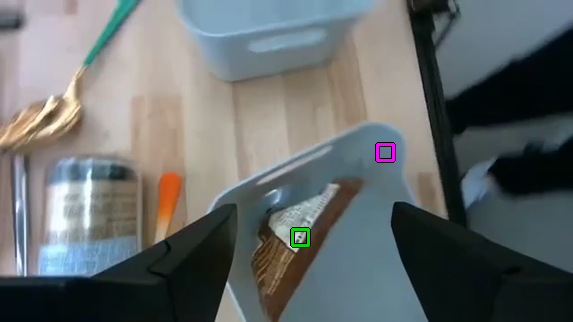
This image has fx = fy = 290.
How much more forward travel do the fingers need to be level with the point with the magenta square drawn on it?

About 0.098 meters.

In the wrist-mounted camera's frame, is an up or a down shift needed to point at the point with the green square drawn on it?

The answer is down.

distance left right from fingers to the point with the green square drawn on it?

About 0.005 meters left.

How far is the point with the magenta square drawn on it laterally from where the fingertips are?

Roughly 0.057 meters right for the point with the magenta square drawn on it.

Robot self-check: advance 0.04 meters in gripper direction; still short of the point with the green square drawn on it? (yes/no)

no

